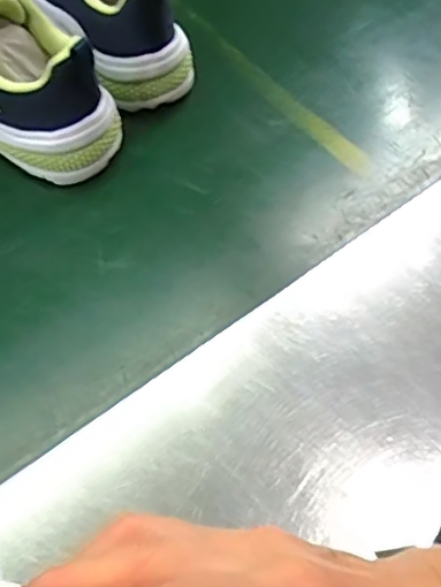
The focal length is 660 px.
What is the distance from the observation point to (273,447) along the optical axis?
1.099 feet

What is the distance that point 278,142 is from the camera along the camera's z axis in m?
0.488

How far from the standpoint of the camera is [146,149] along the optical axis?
1.574ft

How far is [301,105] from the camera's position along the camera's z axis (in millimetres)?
502

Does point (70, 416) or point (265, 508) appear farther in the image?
point (70, 416)

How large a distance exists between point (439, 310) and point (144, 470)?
0.190 metres

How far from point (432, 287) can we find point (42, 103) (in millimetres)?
263

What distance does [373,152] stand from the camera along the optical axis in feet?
1.587

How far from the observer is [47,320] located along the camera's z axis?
0.402m

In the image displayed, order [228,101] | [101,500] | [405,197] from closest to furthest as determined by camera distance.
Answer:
[101,500] < [405,197] < [228,101]

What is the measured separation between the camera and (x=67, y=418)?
37.2cm

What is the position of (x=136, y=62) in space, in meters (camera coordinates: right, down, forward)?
(-0.059, -0.161, 0.458)

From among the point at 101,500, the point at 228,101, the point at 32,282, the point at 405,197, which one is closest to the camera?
the point at 101,500

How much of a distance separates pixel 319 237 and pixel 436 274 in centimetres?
8.3

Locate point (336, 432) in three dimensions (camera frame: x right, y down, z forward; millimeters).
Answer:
(60, 72, 342)

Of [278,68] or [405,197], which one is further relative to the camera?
[278,68]

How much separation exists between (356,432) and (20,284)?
0.736ft

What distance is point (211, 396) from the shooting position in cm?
34.9

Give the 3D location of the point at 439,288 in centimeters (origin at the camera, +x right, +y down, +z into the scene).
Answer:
(12.8, -0.3, 38.9)

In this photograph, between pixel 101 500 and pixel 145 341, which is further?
pixel 145 341

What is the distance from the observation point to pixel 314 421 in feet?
1.129

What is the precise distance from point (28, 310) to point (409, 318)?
22.8 centimetres

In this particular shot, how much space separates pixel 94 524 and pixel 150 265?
17.4cm
